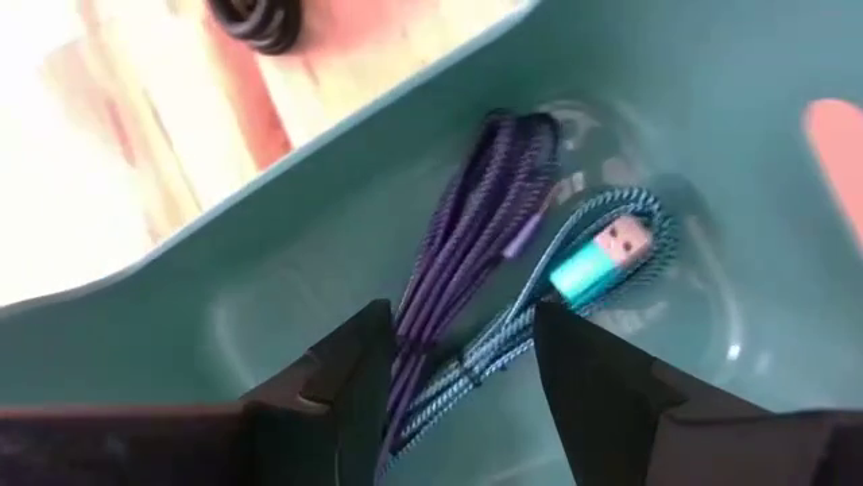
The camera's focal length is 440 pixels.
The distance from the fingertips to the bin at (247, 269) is 3.8 inches.
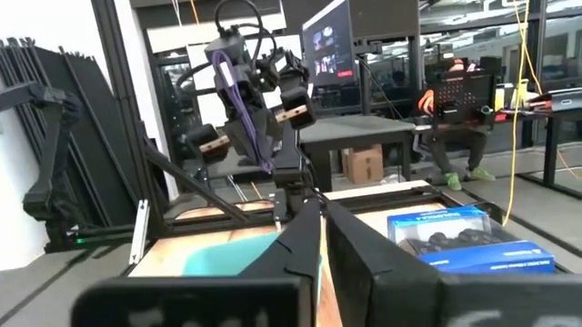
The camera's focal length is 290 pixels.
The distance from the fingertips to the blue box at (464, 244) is 17.3 inches.
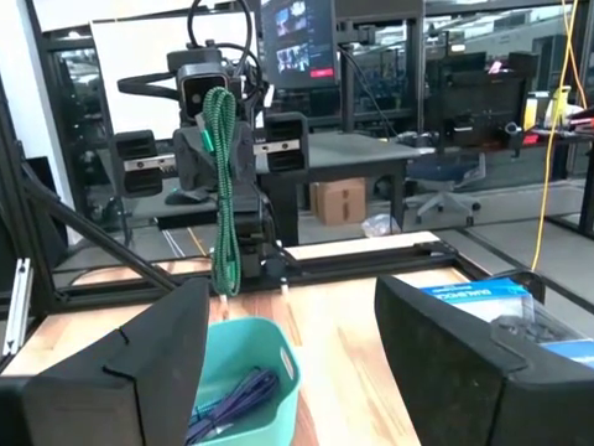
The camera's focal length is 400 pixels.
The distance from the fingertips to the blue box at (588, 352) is 16.3 inches.
